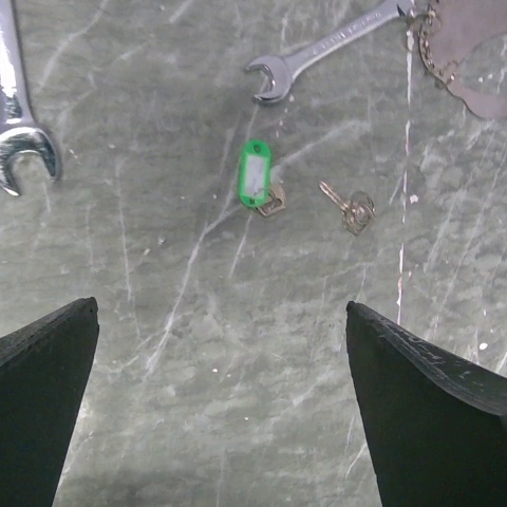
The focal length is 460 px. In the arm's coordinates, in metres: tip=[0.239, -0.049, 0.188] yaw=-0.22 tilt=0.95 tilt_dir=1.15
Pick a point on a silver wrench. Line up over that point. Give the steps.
Silver wrench: pixel (20, 136)
Going straight down, the gripper lands at: (162, 287)
Offset right in the picture ≈ -0.095 m
Offset up in the picture ≈ 0.098 m
Picture right, in the arm's axes = (cos(yaw), sin(yaw)) = (cos(-0.22), sin(-0.22)) = (0.976, -0.218)
Picture up, in the arm's axes = (-sin(yaw), cos(yaw)) = (0.218, 0.976)
Move = offset right * picture right + offset up * picture up = -0.095 * (0.976, -0.218) + 0.098 * (0.218, 0.976) = (-0.071, 0.116) m
Goal = tip + move = (0.239, -0.049) + (-0.071, 0.116) = (0.168, 0.067) m
Distance to move = sqrt((-0.071)^2 + 0.116^2) = 0.136 m
Lined up before the move (within 0.02 m)? 0.136 >= 0.02, so no
